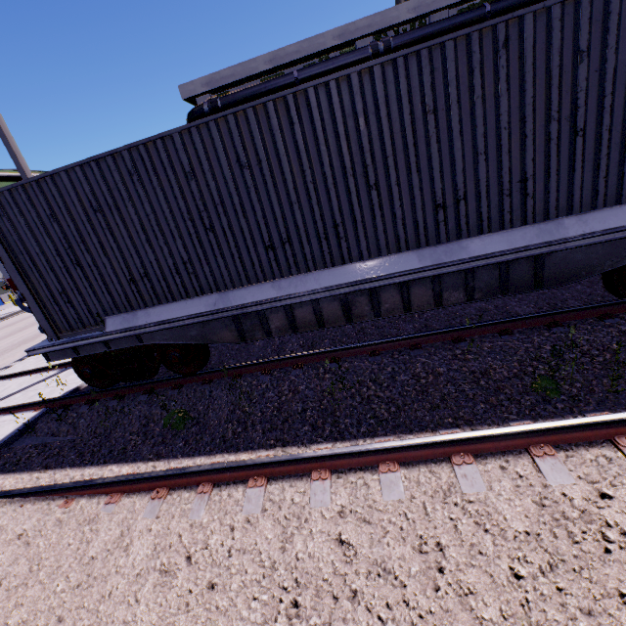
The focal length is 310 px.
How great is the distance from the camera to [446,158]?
4125mm

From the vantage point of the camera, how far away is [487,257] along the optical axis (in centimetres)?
430

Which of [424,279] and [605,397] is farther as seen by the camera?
[424,279]

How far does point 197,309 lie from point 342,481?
3.47 m

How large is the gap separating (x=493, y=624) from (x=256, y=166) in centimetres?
513

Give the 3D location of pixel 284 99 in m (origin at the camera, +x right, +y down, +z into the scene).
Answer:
(-0.38, -2.78, 4.07)

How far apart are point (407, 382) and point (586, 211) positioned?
3281 mm

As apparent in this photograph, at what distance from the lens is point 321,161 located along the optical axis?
4.29 metres

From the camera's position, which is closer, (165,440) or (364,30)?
(165,440)

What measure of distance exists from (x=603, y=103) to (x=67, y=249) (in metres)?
7.84

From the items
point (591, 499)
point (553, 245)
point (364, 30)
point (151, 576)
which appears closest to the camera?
point (591, 499)

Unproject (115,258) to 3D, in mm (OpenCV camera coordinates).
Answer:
(-3294, -907, 5230)

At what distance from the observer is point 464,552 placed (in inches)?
96.0

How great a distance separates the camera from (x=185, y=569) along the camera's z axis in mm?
2848

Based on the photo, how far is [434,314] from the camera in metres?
6.33

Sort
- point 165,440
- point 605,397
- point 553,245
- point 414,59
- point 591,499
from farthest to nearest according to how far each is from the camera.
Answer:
point 165,440 > point 553,245 > point 414,59 > point 605,397 > point 591,499

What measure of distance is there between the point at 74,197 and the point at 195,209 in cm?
193

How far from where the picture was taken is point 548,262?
437 cm

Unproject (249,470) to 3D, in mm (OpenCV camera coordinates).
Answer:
(-724, 1814, 3594)

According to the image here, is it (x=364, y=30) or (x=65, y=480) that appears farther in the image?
(x=364, y=30)

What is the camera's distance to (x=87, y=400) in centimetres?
661

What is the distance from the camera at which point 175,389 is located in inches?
239

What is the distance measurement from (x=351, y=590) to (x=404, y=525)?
0.66 metres
